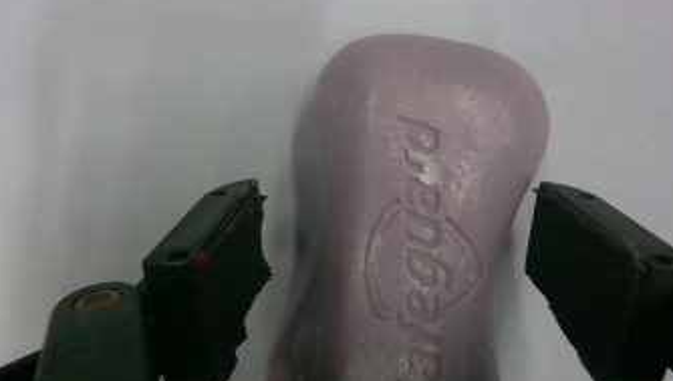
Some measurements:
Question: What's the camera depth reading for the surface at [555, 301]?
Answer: That's 8.3 cm.

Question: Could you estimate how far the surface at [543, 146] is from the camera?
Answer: 9.2 cm from the camera.

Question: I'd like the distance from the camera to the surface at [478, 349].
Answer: It's about 8.4 cm away.

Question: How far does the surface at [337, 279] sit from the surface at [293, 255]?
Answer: roughly 3.2 cm

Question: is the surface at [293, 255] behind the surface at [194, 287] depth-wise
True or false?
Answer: true

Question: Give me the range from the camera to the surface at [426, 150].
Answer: It's roughly 8.2 cm from the lens.

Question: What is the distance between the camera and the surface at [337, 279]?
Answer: That's 8.4 cm.

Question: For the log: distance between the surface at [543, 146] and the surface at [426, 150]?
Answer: Around 2.9 cm.

